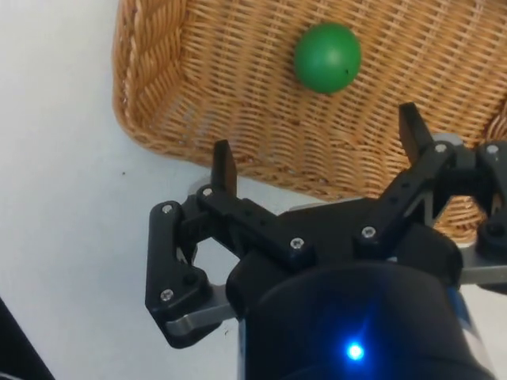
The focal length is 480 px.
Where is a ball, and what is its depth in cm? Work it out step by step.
Location: (327, 58)
Edge pixels: (294, 58), (360, 58)
Size in pixels = 360 - 294 = 66 px
True size: about 4.2 cm
Depth = focal length * true size / size in pixels = 480 * 4.2 / 66 = 30.5 cm
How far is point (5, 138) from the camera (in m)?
0.398
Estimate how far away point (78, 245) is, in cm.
46.1
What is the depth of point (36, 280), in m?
0.491
